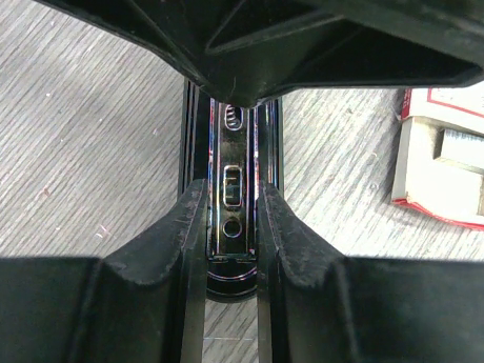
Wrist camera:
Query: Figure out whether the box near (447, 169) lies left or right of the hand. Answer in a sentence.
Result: From the hand's current position, the box is to the right.
